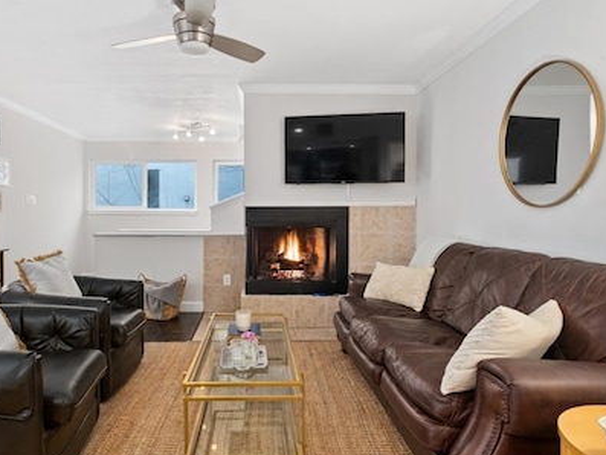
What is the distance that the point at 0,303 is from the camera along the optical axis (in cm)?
258

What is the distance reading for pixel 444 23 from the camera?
300 cm

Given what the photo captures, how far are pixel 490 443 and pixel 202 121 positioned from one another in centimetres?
489

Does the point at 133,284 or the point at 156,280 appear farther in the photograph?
the point at 156,280

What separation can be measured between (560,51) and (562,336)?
151 centimetres

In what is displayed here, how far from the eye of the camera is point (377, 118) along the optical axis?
168 inches

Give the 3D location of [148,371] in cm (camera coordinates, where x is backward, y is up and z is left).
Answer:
(-318, -108, 116)

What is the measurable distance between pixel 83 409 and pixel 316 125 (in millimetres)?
3176

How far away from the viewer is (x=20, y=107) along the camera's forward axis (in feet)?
15.5

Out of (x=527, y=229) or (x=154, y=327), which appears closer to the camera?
(x=527, y=229)

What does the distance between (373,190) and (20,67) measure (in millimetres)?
3357

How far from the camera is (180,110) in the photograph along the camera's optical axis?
499 cm

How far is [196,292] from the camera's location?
5386mm

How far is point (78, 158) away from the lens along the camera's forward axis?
6389mm

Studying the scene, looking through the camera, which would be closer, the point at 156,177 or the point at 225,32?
the point at 225,32

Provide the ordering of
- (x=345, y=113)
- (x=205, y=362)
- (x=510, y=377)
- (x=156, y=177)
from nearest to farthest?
(x=510, y=377) < (x=205, y=362) < (x=345, y=113) < (x=156, y=177)

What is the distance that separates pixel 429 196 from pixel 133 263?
3.65 m

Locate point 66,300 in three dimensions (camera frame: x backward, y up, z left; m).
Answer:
(-2.59, -0.45, 1.47)

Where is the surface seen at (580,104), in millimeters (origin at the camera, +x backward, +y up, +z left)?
(-2369, 618, -1378)

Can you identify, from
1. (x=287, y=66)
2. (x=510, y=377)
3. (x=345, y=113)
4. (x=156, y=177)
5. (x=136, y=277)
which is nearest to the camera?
(x=510, y=377)

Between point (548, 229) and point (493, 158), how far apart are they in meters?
0.69

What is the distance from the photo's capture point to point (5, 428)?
151 cm

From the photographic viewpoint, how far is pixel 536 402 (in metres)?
1.45
